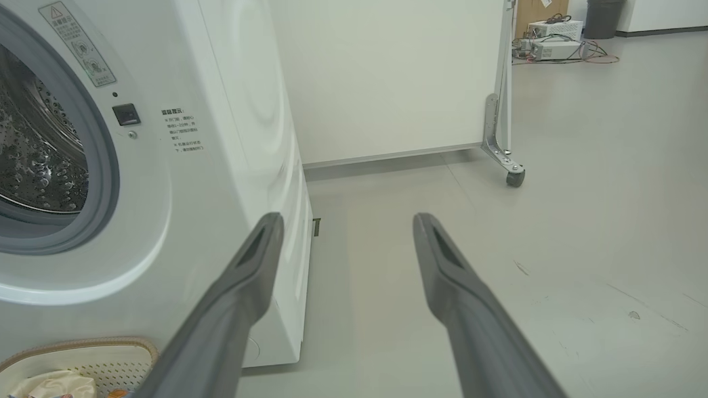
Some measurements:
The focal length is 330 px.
depth of the surface at 40,283: 42.8cm
depth of the surface at 367,172: 115.9cm
depth of the surface at 635,15: 241.6cm
depth of the surface at 663,48: 223.7cm
depth of the surface at 349,124: 100.8cm
depth of the surface at 416,393: 50.7cm
